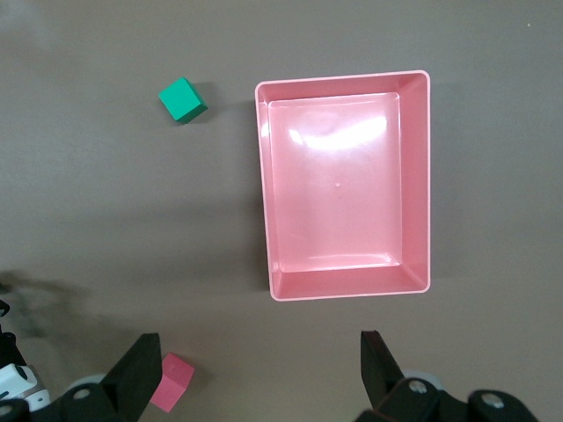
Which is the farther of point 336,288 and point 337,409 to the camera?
point 337,409

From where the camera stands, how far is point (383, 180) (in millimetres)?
581

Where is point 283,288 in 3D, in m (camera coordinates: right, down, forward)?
(0.000, 0.124, 0.551)

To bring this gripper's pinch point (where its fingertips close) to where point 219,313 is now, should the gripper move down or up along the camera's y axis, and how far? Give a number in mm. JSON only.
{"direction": "down", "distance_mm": 127}

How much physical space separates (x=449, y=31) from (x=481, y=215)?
311 mm

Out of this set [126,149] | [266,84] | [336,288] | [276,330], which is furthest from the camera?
[276,330]

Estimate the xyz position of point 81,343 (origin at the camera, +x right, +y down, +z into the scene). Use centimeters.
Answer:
(-38.7, 25.1, 64.5)

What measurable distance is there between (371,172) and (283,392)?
0.447m

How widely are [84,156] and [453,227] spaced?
2.145 feet

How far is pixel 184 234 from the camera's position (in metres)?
0.606

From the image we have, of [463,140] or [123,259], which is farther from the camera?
[123,259]

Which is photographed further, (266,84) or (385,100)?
(385,100)

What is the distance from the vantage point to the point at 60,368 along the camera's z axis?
0.655 m

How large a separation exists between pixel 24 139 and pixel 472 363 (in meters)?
0.905

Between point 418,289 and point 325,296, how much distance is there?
141mm

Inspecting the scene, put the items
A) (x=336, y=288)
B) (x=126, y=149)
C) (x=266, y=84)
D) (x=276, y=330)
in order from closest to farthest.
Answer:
(x=266, y=84) → (x=336, y=288) → (x=126, y=149) → (x=276, y=330)

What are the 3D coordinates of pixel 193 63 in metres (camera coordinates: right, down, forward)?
(-0.148, -0.245, 0.558)

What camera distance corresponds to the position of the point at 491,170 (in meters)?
0.574

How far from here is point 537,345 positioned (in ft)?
2.045

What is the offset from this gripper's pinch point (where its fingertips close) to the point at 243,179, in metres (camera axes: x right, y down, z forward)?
(-0.059, -0.116, 0.424)

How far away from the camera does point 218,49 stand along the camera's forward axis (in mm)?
553

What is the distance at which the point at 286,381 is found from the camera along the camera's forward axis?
648 mm

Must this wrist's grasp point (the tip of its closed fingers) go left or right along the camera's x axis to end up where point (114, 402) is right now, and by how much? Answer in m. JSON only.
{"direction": "left", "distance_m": 0.044}

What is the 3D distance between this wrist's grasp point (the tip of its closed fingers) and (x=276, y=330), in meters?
0.494

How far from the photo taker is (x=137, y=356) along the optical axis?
0.127m

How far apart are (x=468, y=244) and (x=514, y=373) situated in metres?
0.271

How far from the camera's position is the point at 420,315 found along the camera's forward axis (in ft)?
2.033
